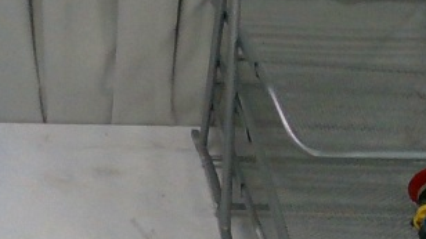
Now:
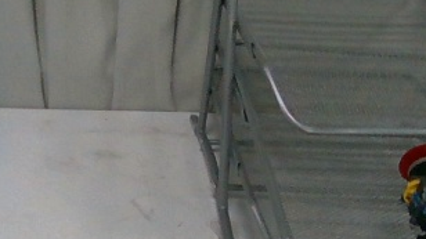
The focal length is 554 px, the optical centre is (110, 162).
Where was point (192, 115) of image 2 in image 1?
[194, 129]
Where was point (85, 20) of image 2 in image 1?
[83, 34]
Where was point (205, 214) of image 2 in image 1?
[207, 235]
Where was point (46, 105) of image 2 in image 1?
[44, 120]
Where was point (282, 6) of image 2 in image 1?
[285, 19]
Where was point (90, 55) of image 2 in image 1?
[89, 70]
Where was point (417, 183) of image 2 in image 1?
out of view
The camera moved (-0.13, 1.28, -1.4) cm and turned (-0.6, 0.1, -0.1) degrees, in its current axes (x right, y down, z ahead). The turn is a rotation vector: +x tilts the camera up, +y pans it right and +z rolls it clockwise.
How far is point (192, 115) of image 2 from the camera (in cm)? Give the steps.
Match in image 1: (194, 129)
Lens distortion: small
With the camera's turn undone = (194, 129) rotated by (0.6, -0.1, 0.1) degrees = (193, 123)
Shift in y = 123 - 115 = 8 px, too small to triangulate
Estimated depth ~ 73.4 cm
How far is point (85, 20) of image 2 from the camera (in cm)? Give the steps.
Match in image 1: (83, 34)
Lens distortion: small
With the camera's turn undone = (83, 34) rotated by (0.6, -0.1, 0.1) degrees = (82, 28)
Shift in y = 28 - 20 = 8 px, too small to triangulate
Estimated depth ~ 67.0 cm
